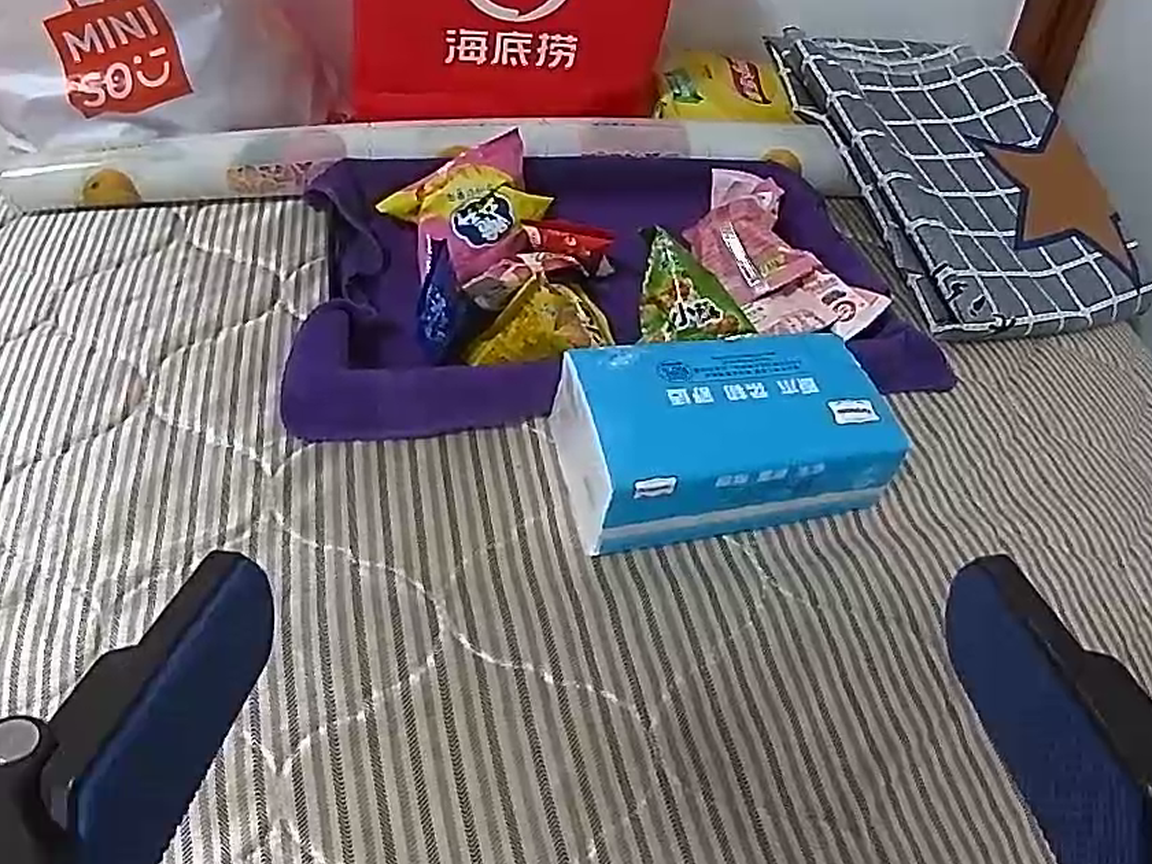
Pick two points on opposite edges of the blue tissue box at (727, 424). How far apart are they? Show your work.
True size ≈ 9.5 cm
Edge pixels: (713, 340), (746, 530)
Size in pixels = √((746 − 713)² + (530 − 340)²) = 193 px
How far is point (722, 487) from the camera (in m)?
0.368
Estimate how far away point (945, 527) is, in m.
0.425
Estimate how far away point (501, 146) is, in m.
0.540
